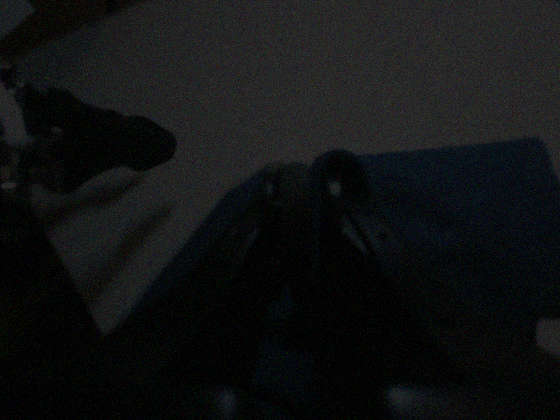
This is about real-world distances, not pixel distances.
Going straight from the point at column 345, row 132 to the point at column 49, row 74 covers three hundred sixty-eight millimetres.
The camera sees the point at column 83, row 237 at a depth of three hundred one millimetres.
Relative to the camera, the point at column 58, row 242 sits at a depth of three hundred one millimetres.
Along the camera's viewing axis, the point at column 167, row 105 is three hundred seventy-two millimetres out.
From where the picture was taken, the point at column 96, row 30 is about four hundred fifty-nine millimetres away.
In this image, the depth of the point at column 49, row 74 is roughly four hundred twenty-two millimetres.
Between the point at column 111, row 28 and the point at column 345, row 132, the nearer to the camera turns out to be the point at column 345, row 132.
